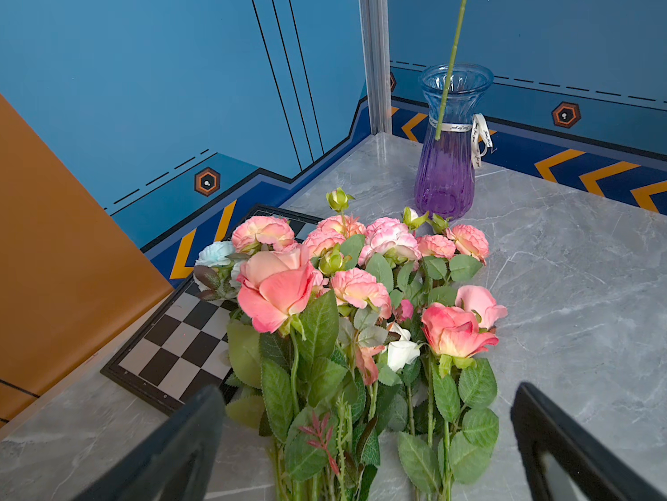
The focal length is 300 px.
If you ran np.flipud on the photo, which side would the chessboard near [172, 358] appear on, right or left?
left
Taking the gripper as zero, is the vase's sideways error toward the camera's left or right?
right
